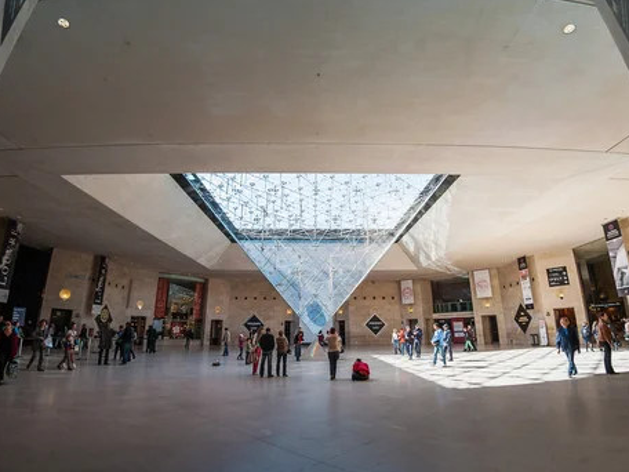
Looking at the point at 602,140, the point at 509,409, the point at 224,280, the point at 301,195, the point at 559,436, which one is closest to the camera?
the point at 559,436

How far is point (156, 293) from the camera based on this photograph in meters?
30.4

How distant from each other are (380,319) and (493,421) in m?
30.9

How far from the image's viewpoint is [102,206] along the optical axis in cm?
1443

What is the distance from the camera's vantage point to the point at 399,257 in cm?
2834

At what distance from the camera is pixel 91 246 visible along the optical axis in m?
21.8

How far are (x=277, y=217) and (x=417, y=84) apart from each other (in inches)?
587

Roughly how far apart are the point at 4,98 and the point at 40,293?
19.6m

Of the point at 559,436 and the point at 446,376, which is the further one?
the point at 446,376

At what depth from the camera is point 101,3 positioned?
5.06m

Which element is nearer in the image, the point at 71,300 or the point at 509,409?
the point at 509,409

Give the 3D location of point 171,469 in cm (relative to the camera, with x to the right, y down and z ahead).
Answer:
(-129, 211, 334)

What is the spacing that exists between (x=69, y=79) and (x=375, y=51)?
540 centimetres

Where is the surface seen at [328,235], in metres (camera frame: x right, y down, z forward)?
(0.93, -0.05, 23.30)

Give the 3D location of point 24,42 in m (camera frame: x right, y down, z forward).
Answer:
(-4.50, -3.01, 5.73)

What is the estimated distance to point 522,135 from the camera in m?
8.55

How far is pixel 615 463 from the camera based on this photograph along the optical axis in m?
3.31

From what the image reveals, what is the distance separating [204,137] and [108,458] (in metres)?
6.68

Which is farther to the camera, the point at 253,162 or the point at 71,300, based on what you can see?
the point at 71,300

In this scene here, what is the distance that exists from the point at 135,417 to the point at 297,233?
17.8 metres

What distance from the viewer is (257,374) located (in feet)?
36.6

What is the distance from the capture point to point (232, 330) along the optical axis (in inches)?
1334

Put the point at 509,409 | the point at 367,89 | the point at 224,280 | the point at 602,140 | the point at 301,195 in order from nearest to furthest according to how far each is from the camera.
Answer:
the point at 509,409
the point at 367,89
the point at 602,140
the point at 301,195
the point at 224,280
